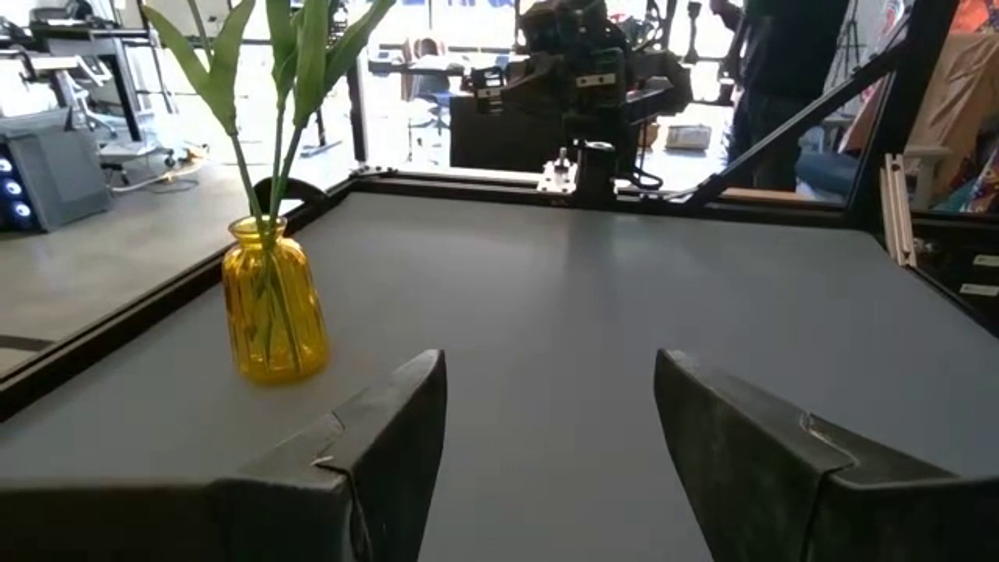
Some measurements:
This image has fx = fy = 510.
> I'd like the distance from the camera to the long leaf near (314, 33).
27.1 cm
> How far do I shift left or right to line up with the long leaf near (314, 33)?
Left by 11.3 cm
> State the up/down offset of the long leaf near (314, 33) from the gripper's pointing line in the gripper's frame.
Up by 9.1 cm
